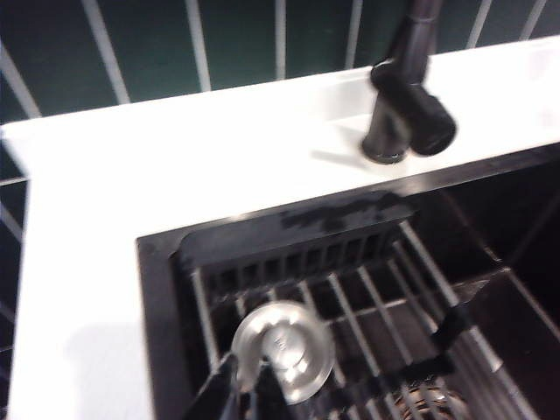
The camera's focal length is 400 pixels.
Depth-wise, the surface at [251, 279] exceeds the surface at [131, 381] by 108 millimeters.
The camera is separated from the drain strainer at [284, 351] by 330 millimeters.
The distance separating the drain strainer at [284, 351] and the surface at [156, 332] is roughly 107 millimeters.
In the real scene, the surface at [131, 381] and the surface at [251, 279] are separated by 137 millimeters, point to point.
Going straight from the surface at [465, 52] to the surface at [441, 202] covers 194 millimeters.
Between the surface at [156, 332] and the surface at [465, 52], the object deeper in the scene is the surface at [465, 52].
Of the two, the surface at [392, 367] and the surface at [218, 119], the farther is the surface at [218, 119].
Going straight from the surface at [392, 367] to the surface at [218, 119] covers 288 millimeters.
